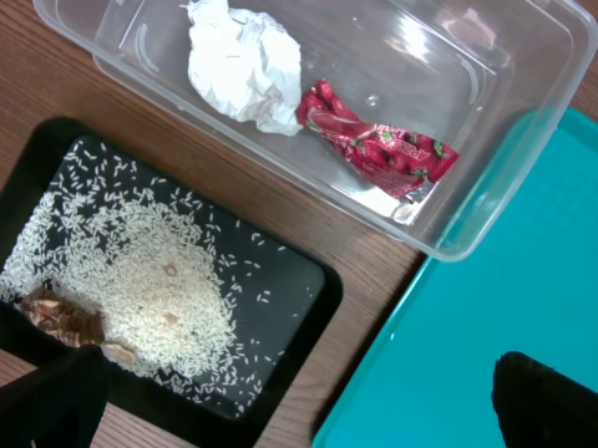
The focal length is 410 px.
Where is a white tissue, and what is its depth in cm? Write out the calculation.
Location: (244, 62)
Endpoints: (188, 68), (299, 66)
Apparent size = √((299 - 188)² + (68 - 66)²) = 111 px
Physical size ≈ 8.4 cm
Depth = focal length · physical size / apparent size = 410 · 8.4 / 111 = 31.0 cm
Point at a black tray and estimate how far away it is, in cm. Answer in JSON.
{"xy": [285, 322], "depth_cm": 36.5}
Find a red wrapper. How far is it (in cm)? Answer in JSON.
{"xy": [399, 157], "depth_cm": 30.8}
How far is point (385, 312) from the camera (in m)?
0.373
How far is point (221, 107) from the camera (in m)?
0.315
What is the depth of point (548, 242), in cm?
37.3
